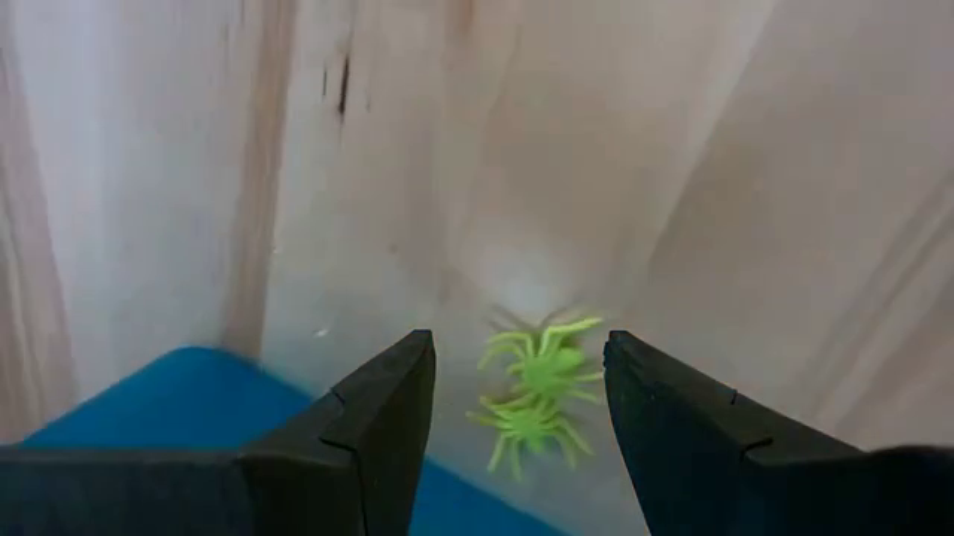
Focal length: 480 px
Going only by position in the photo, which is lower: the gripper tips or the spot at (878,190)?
In the photo, the gripper tips appear lower than the spot at (878,190).
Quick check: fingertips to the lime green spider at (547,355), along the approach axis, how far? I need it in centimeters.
In the gripper's forward direction, the gap from the tips to the lime green spider at (547,355) measures 1.2 centimeters.
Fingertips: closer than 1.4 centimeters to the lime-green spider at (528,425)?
no
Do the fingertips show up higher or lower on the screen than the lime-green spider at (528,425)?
In the image, the fingertips appear higher than the lime-green spider at (528,425).
